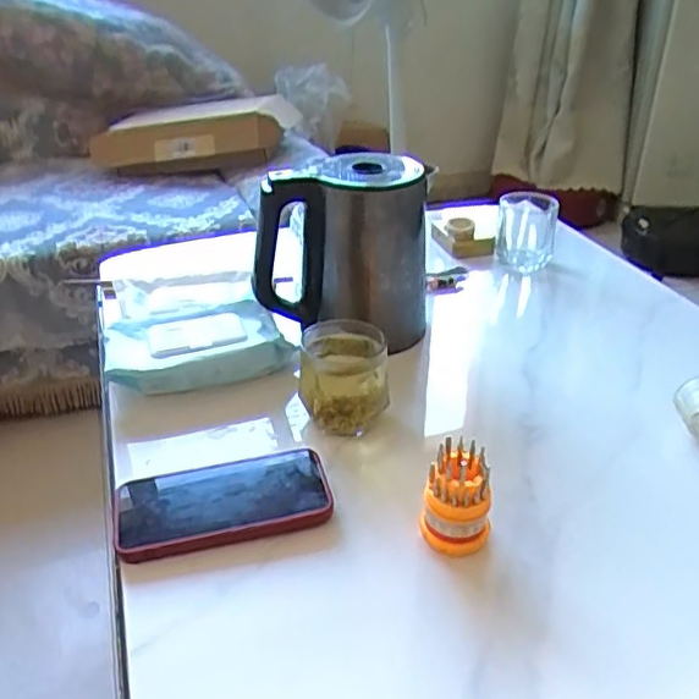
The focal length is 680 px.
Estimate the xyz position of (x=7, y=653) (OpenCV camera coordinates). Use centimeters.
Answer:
(-47.9, 42.6, 95.4)

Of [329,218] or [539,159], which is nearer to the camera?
[329,218]

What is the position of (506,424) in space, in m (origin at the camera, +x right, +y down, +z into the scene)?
(0.147, 0.070, 0.635)

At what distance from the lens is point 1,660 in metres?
0.942

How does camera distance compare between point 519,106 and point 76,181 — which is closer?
point 76,181

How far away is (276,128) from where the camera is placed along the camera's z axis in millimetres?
1466

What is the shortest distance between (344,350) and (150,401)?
0.197m

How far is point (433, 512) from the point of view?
0.492 m

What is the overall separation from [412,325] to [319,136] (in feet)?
4.030

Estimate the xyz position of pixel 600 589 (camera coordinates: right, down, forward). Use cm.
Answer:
(17.6, 16.8, 47.6)

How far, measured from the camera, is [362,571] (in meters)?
0.477

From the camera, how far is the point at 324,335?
2.027 feet

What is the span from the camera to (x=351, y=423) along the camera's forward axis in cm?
60.7

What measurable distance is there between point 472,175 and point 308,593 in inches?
93.47

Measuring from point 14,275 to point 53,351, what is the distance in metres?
0.170

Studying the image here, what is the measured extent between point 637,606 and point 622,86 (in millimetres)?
2207

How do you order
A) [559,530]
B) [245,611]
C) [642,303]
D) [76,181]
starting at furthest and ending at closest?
[76,181]
[642,303]
[559,530]
[245,611]

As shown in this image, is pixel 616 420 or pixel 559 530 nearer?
pixel 559 530

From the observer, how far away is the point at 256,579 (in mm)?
478

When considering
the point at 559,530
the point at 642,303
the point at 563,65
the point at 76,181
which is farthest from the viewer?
the point at 563,65

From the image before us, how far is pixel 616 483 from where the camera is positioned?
1.869ft

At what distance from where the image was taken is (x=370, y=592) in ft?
1.519

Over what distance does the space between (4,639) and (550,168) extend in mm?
2096
